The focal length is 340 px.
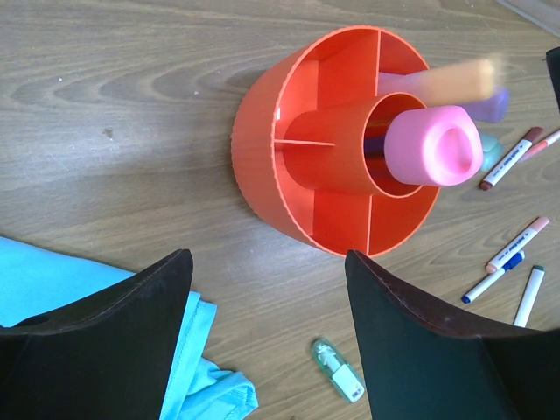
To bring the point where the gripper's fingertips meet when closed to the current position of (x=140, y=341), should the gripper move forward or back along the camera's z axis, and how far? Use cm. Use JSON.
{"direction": "back", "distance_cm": 5.2}

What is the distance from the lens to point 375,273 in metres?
0.11

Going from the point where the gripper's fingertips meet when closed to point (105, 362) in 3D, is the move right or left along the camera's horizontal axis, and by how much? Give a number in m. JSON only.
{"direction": "left", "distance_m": 0.034}

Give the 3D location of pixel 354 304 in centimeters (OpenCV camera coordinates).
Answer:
(2.8, 3.5, 13.4)

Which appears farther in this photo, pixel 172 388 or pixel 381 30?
pixel 172 388

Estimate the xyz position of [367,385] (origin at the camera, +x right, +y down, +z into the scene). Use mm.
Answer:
(29, 58, 115)

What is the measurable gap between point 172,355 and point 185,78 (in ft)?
0.68

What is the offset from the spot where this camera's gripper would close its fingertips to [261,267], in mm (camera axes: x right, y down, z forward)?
(-12, 28, 156)

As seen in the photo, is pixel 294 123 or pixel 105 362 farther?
pixel 294 123

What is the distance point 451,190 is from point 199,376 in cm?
32.8

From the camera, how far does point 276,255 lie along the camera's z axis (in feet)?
1.01

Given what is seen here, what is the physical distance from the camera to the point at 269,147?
19.7cm

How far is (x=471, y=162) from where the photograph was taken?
0.17m

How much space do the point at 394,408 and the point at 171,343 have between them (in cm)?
7.8

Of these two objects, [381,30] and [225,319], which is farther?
[225,319]

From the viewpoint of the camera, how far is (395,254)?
1.207 feet

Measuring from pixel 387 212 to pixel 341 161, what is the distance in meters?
0.09

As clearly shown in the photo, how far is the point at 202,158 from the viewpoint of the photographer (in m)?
0.27

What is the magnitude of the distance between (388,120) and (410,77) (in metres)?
0.04

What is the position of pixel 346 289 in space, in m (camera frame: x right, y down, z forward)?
(0.064, 0.076, 0.346)

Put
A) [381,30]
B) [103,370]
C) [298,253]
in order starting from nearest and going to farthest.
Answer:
[103,370] → [381,30] → [298,253]

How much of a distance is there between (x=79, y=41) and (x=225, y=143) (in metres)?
0.12

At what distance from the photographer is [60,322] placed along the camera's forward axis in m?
0.07

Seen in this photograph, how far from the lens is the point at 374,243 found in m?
0.26

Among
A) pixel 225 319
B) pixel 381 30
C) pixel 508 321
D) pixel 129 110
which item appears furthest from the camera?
pixel 508 321

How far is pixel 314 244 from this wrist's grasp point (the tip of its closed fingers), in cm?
8.2

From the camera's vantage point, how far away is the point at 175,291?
0.13 meters
